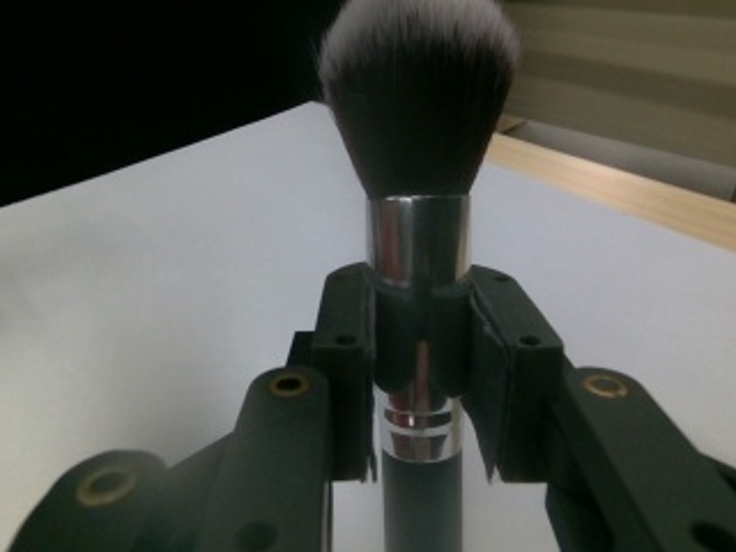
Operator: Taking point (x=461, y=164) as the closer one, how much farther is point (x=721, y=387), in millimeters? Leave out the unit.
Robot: 145
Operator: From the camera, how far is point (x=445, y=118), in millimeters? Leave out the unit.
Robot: 79
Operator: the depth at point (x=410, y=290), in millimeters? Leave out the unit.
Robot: 84
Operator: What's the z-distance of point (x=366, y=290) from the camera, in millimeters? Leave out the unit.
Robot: 88
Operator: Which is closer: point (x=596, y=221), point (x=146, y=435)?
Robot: point (x=146, y=435)
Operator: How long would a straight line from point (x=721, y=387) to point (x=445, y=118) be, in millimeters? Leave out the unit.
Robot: 225
